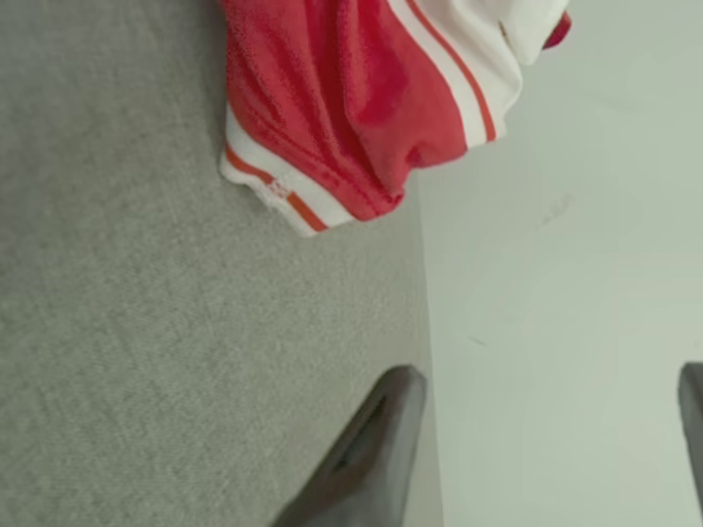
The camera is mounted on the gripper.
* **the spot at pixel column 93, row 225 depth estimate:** 15 centimeters
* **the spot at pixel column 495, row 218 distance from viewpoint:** 62 centimeters
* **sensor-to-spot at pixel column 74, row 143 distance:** 15 centimeters
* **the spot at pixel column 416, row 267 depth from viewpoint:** 38 centimeters
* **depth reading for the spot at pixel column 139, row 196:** 16 centimeters
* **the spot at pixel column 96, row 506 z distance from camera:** 15 centimeters
